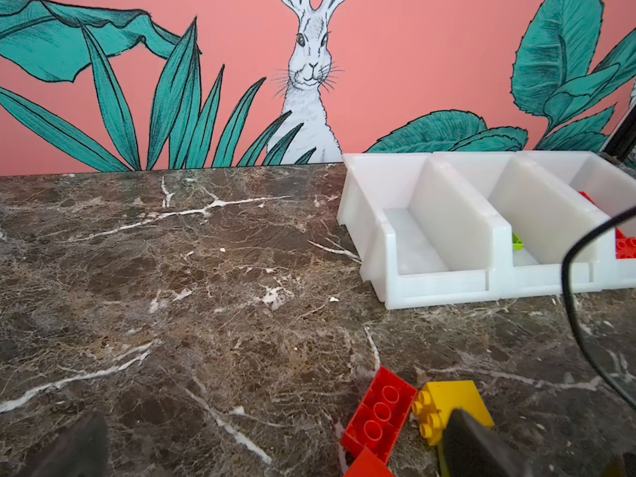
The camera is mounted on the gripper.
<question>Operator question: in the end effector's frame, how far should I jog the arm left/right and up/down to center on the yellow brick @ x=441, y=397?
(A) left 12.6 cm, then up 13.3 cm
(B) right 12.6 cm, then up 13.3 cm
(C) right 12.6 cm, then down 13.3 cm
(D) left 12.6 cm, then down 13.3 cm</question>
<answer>C</answer>
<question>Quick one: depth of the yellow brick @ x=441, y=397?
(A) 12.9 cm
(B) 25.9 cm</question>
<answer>B</answer>
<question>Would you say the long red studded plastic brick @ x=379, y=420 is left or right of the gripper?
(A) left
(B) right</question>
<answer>B</answer>
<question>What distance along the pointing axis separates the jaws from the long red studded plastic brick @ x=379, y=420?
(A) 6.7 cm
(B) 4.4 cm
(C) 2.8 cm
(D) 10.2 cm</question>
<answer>D</answer>
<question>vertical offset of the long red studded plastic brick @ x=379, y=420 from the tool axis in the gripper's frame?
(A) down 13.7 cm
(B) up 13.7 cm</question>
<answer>A</answer>
